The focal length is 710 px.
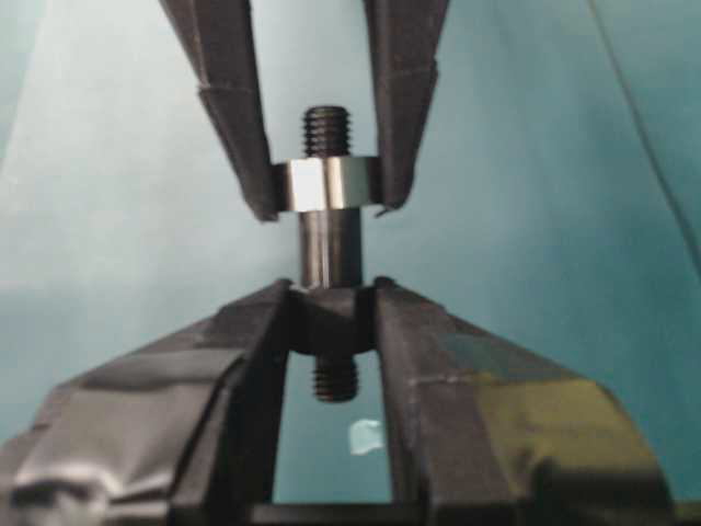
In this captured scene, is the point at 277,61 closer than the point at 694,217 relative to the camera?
No

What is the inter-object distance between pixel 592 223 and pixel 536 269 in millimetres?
35

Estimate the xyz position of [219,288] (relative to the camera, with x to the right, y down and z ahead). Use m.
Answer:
(-0.057, 0.007, 0.320)

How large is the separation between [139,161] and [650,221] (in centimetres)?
24.7

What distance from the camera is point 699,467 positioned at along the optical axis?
0.833 ft

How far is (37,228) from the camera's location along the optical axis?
0.354m

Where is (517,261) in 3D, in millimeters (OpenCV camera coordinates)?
(75, -5, 313)

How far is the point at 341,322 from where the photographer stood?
14.9 cm

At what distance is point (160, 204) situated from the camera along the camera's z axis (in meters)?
0.350

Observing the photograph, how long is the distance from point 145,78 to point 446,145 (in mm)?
167

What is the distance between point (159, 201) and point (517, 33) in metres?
0.213

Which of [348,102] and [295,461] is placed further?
[348,102]

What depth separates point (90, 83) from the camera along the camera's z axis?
391mm

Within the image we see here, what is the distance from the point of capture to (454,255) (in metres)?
0.320

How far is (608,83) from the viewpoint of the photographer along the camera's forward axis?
36.0 cm

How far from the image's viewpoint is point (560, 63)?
0.374 m

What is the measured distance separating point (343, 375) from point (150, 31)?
310mm

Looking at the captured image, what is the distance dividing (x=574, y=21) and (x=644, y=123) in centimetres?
8.2

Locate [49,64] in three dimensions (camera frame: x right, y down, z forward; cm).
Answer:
(-16.9, -11.9, 40.4)

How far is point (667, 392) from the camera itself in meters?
0.271
